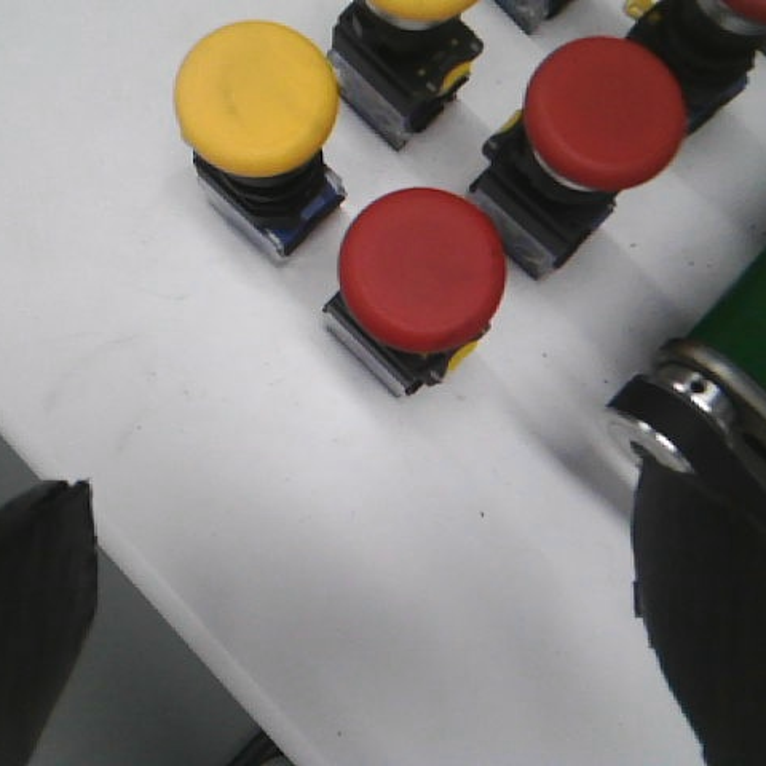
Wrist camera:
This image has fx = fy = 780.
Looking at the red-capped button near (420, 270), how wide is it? Approx. 1.5 in.
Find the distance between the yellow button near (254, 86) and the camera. Approx. 7.1 in.
